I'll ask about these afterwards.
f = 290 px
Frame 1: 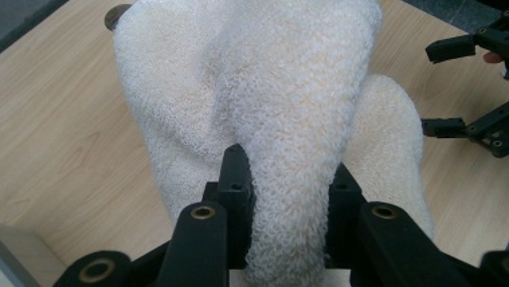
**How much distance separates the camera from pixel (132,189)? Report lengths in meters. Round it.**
0.30 metres.

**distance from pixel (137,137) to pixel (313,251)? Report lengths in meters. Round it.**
0.29 metres.

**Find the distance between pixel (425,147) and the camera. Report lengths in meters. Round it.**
0.32 metres.

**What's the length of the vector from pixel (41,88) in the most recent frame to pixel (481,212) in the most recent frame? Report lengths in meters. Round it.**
0.51 metres.

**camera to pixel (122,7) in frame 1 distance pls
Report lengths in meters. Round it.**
0.40 metres.

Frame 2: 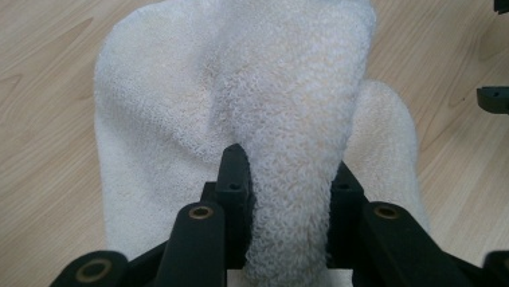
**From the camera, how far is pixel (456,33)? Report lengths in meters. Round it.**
0.27 metres.

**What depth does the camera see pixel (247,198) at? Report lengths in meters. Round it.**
0.08 metres.

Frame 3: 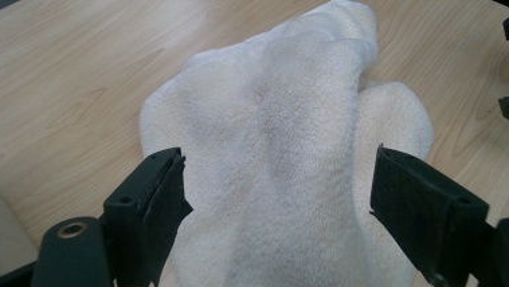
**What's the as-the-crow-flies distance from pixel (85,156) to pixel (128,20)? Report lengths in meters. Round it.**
0.17 metres.

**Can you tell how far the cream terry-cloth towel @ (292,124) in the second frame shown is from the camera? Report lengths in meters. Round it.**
0.08 metres.

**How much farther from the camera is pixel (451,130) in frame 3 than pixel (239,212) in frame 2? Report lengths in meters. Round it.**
0.18 metres.

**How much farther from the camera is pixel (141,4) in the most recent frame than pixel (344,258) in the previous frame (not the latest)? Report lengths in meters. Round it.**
0.25 metres.

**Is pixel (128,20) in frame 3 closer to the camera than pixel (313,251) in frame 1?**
No.

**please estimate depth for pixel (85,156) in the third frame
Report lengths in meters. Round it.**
0.24 metres.

